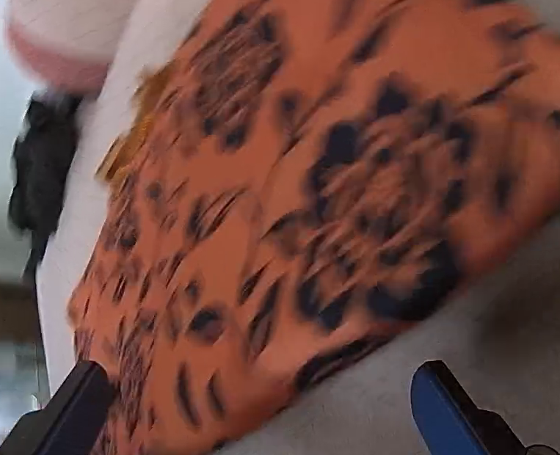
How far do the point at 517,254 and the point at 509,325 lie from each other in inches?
0.71

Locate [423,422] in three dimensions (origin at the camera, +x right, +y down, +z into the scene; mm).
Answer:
(35, 47, 99)

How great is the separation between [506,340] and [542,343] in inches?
0.40

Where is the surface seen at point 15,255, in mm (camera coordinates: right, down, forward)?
(-913, 93, 1370)

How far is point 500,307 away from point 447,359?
0.022 m

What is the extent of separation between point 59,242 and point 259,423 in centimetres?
69.4

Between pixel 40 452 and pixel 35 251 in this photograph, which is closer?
pixel 40 452

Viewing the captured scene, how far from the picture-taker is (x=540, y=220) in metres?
0.091

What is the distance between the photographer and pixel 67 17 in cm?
61.2

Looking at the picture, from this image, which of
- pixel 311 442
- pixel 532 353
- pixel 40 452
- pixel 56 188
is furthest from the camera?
pixel 56 188

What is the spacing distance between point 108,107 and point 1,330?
102.4 cm

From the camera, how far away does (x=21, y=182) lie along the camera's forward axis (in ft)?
2.472

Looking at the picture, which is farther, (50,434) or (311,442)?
(311,442)

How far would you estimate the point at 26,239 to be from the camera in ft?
4.383

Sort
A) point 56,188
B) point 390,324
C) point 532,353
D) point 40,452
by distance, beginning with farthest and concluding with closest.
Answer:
1. point 56,188
2. point 390,324
3. point 532,353
4. point 40,452

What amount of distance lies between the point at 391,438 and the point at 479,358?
0.129 feet

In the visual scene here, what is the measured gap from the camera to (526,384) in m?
0.095

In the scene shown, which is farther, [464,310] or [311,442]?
[311,442]

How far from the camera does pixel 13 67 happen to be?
0.912 meters

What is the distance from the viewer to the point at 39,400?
114.2 cm

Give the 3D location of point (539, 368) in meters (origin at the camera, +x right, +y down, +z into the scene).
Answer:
(0.064, 0.034, 0.093)

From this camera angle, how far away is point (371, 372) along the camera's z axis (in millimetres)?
137

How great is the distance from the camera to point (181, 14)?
1.249ft
